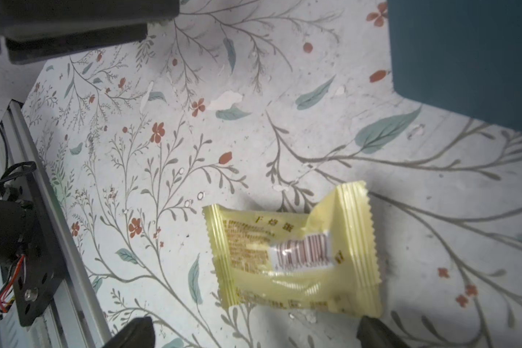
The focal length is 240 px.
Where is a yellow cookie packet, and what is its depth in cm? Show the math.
Pixel: (290, 260)
Edge pixels: (216, 273), (375, 247)
Apparent size = sqrt((375 - 216)^2 + (273 - 247)^2) = 161 px
True size ≈ 7.6 cm
Distance from the camera = focal length * true size / apparent size = 240 * 7.6 / 161 = 11.3 cm
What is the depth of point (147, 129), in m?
0.223
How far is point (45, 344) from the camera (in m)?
0.223
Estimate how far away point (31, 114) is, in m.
0.385
